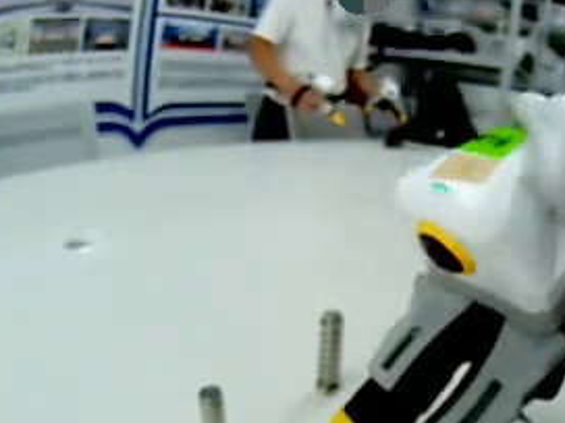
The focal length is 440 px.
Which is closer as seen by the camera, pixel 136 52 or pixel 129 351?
pixel 129 351

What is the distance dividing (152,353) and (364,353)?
0.541 ft

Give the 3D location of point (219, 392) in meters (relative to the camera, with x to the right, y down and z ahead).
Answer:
(-0.032, 0.082, 0.190)

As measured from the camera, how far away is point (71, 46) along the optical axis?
76.23 inches

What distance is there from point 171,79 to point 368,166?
5.450 ft

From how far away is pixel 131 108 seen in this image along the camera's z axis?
7.505 ft

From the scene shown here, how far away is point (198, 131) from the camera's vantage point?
8.589 ft

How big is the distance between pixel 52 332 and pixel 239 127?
256.4 cm

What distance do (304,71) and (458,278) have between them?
147.2 cm

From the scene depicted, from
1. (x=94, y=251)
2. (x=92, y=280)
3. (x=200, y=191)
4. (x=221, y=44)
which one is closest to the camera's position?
(x=92, y=280)

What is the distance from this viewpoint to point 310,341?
1.111 feet

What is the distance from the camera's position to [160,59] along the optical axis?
7.568ft

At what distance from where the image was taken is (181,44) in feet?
7.757

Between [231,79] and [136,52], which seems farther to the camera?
[231,79]

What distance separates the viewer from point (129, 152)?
2358 millimetres

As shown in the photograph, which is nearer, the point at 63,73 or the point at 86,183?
the point at 86,183

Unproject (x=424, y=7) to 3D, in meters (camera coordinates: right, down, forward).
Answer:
(0.950, -1.540, 2.878)

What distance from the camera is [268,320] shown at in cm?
36.8

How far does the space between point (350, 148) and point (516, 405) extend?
1386mm

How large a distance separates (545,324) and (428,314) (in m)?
0.063

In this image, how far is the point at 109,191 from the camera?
774 millimetres

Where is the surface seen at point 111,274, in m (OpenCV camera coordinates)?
(-0.185, 0.060, 0.441)

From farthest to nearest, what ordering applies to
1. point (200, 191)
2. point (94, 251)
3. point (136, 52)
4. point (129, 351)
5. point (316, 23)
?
point (136, 52)
point (316, 23)
point (200, 191)
point (94, 251)
point (129, 351)
